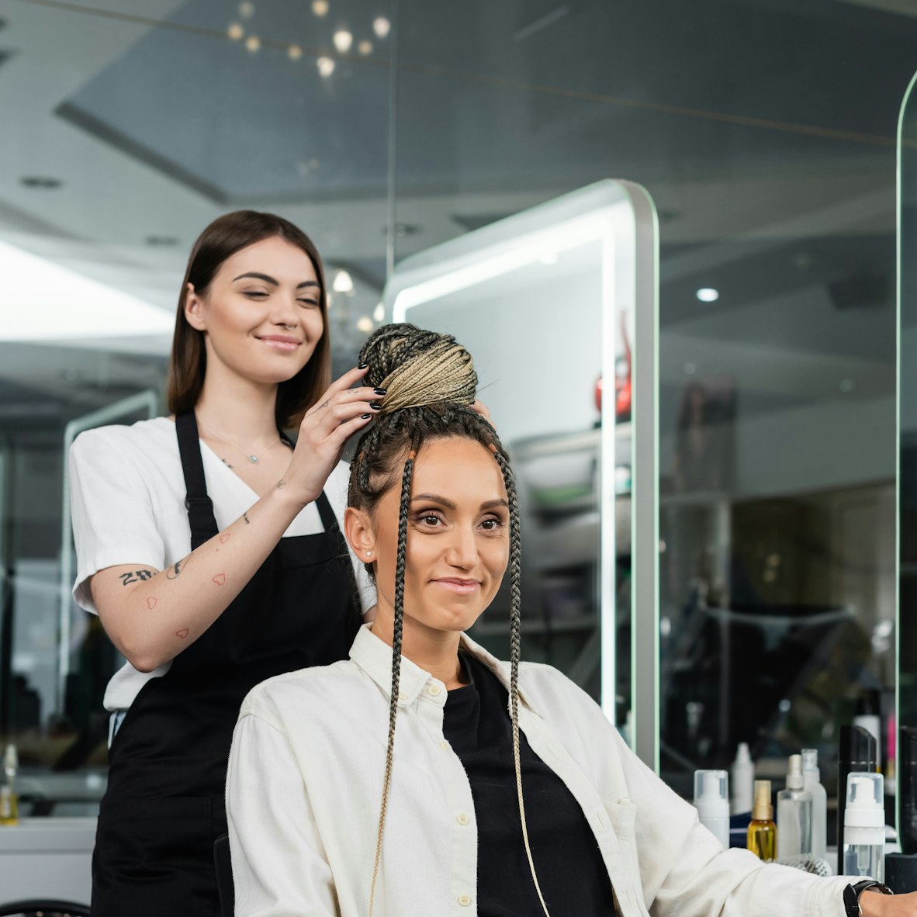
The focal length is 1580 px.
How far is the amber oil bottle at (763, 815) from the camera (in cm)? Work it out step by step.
Edges: (761, 779), (762, 860)
Real size: about 10.8 cm
Apparent size = sqrt((762 - 761)^2 + (860 - 779)^2) = 81 px
Depth = focal length * real size / apparent size = 1580 * 10.8 / 81 = 210.7 cm
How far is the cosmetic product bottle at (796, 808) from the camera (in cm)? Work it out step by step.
Edges: (794, 754), (794, 861)
Real size: about 14.4 cm
Apparent size = 861 - 754 = 107 px
Depth = focal length * real size / apparent size = 1580 * 14.4 / 107 = 212.6 cm
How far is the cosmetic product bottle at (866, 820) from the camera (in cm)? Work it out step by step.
Edges: (865, 772), (863, 876)
Real size: about 12.0 cm
Apparent size = sqrt((865 - 863)^2 + (876 - 772)^2) = 104 px
Depth = focal length * real size / apparent size = 1580 * 12.0 / 104 = 182.3 cm
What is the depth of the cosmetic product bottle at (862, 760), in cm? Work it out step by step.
Edges: (843, 724), (841, 874)
Real size: about 18.9 cm
Apparent size = sqrt((843 - 841)^2 + (874 - 724)^2) = 150 px
Depth = focal length * real size / apparent size = 1580 * 18.9 / 150 = 199.1 cm
